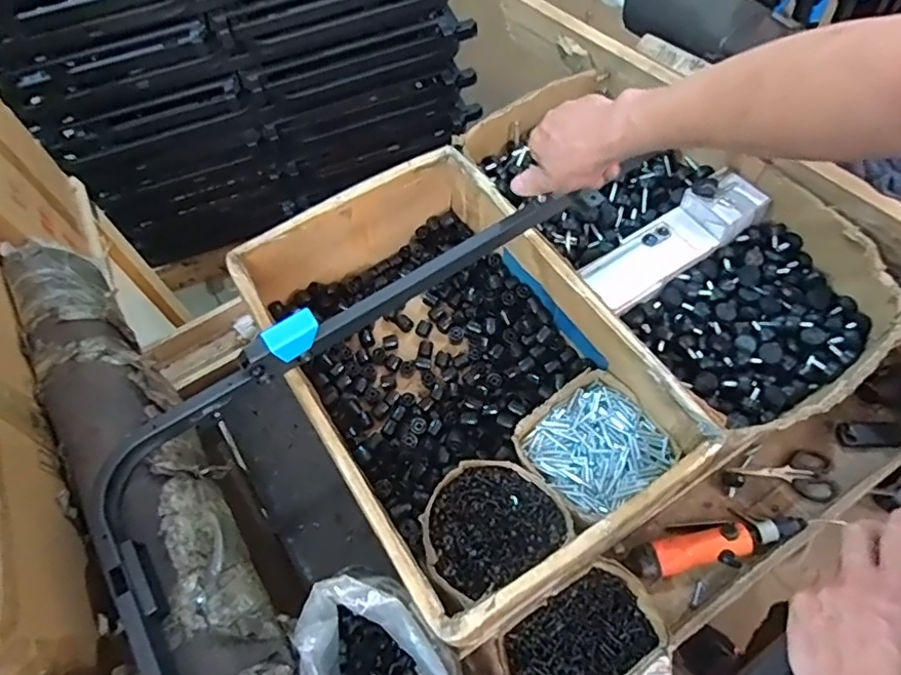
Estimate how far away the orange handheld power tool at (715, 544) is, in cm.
71.6
